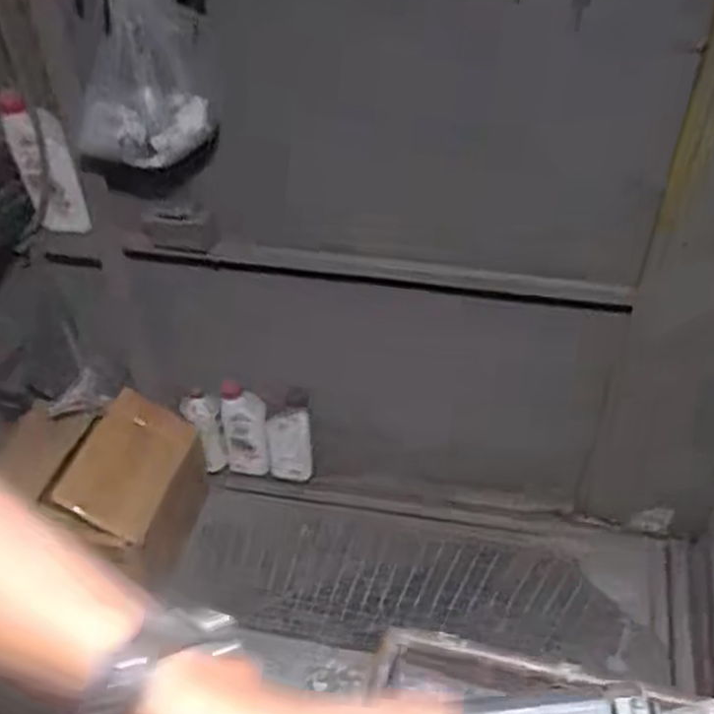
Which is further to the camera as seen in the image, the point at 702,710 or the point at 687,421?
the point at 687,421

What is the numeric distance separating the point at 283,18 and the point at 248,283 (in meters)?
0.448

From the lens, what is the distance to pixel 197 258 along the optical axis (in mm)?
1558

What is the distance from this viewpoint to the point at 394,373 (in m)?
1.665

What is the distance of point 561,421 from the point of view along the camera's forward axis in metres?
1.639

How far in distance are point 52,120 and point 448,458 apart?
99.1 cm

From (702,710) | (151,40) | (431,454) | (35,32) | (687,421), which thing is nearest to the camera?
(702,710)

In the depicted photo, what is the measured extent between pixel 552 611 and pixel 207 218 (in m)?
1.093

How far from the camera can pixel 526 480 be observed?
1.704m

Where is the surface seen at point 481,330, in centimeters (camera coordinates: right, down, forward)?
(24.5, -3.8, 154.5)

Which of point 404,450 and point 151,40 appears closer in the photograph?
point 151,40

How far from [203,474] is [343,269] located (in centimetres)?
61.3

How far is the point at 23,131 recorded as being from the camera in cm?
139.3

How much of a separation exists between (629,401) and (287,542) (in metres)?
0.836

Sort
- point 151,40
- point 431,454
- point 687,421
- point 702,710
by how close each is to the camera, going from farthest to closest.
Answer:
point 431,454 → point 687,421 → point 151,40 → point 702,710

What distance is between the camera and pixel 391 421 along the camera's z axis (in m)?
1.735

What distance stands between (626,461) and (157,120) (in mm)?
1107

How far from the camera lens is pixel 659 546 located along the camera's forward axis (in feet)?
5.344

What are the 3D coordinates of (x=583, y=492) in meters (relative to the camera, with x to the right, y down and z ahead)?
(0.505, 0.308, 1.674)

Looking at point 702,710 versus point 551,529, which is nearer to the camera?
point 702,710

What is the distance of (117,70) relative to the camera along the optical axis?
1308 mm

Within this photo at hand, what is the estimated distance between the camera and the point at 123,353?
1751 millimetres

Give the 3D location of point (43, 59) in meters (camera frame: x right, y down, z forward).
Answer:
(-0.504, -0.459, 1.408)
